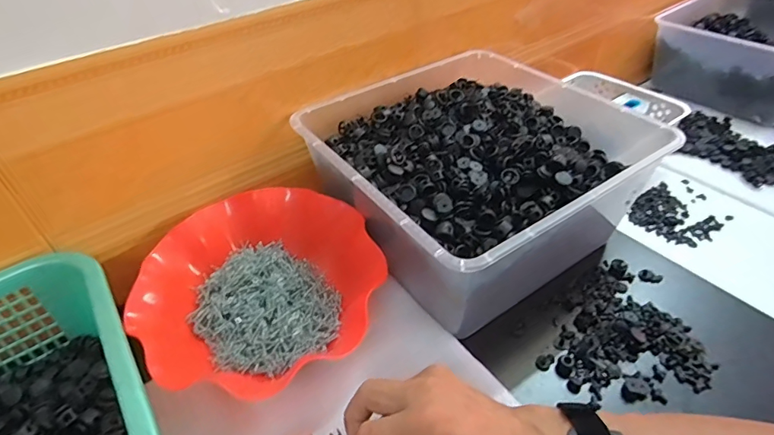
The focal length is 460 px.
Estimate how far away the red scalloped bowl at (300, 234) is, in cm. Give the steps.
Endpoints: (135, 280), (385, 280)
Physical size ≈ 24.5 cm
Apparent size = 385 - 135 = 250 px
Distance = focal length × physical size / apparent size = 460 × 24.5 / 250 = 45.1 cm
